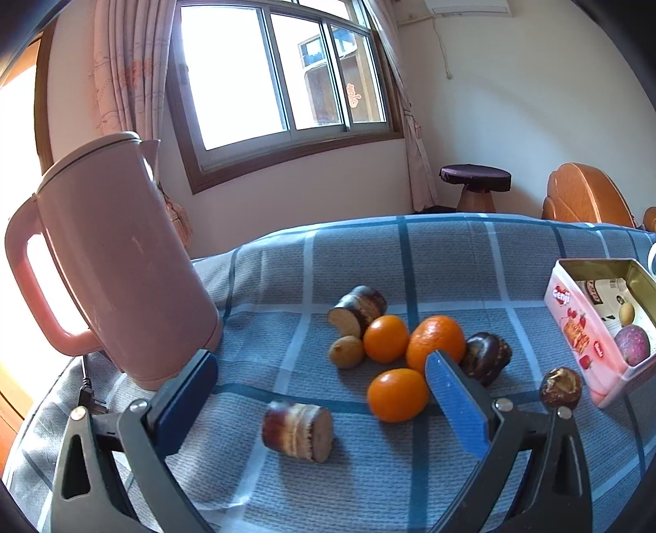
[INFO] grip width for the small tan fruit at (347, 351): 3 centimetres
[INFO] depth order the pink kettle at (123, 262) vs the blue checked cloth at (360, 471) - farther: the pink kettle
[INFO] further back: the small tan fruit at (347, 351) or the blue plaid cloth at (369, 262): the blue plaid cloth
